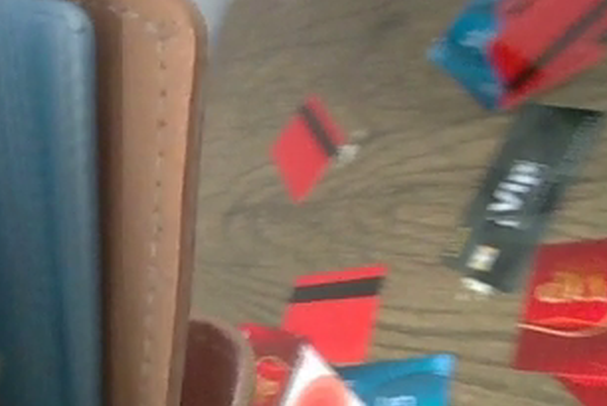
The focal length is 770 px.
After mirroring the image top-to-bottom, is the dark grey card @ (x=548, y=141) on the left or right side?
right
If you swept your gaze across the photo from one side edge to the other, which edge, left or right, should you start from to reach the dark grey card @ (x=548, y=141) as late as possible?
left
